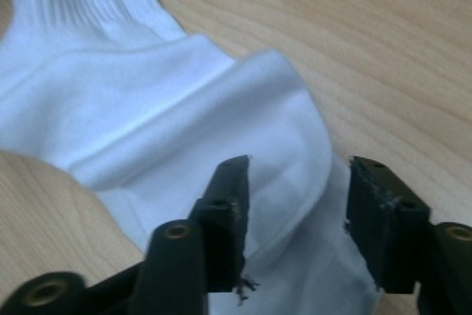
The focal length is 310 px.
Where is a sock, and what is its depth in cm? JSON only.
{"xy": [115, 97], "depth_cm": 12.9}
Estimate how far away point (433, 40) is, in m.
0.14
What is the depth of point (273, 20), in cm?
15.1
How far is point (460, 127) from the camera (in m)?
0.13
